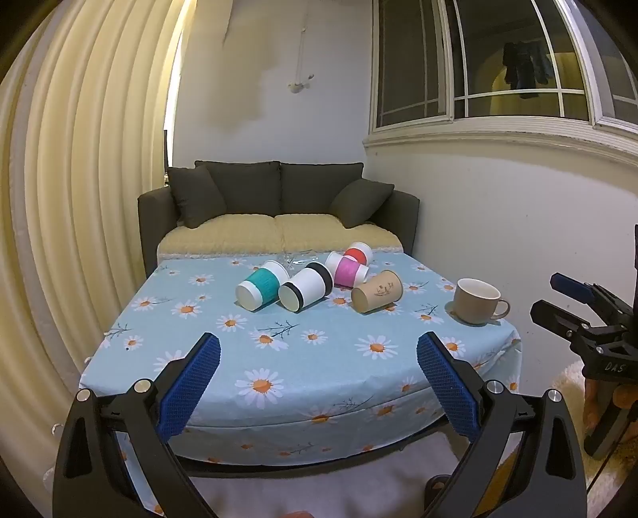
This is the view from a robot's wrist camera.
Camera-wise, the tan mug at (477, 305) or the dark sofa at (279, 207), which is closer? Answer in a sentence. Comparing the tan mug at (477, 305) with the dark sofa at (279, 207), the nearer to the camera is the tan mug.
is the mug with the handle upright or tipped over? upright
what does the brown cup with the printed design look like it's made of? It looks like it's made of paper or thin card.
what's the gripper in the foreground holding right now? nothing, jaws are empty
